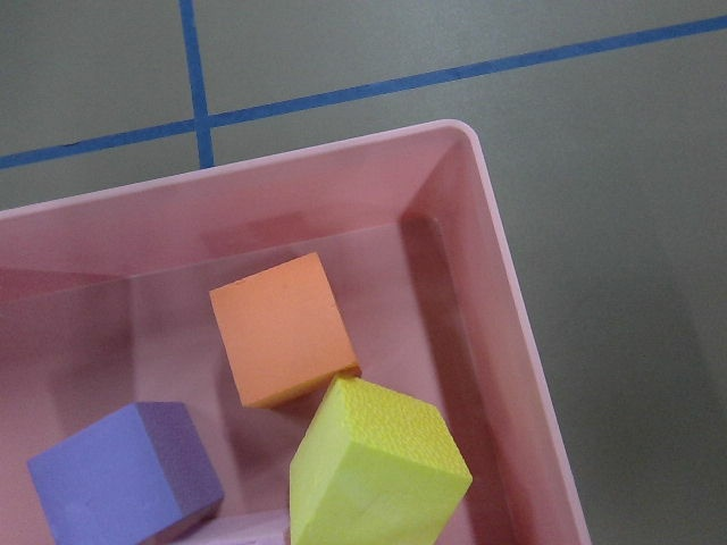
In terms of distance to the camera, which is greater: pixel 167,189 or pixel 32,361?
Pixel 32,361
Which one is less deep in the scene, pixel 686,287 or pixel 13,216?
Pixel 13,216
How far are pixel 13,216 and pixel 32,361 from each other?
12.6 centimetres
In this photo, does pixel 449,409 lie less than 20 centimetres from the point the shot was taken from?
No
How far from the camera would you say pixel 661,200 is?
34.2 centimetres
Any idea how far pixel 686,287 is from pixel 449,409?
16.8 centimetres
